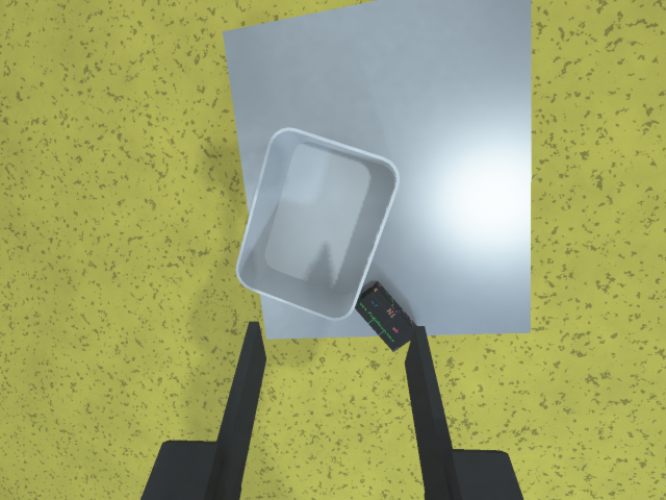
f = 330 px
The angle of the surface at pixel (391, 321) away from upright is 90 degrees.
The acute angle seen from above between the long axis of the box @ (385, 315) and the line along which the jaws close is 47 degrees.
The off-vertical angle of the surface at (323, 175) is 90 degrees.
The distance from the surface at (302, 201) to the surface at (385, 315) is 12 cm.
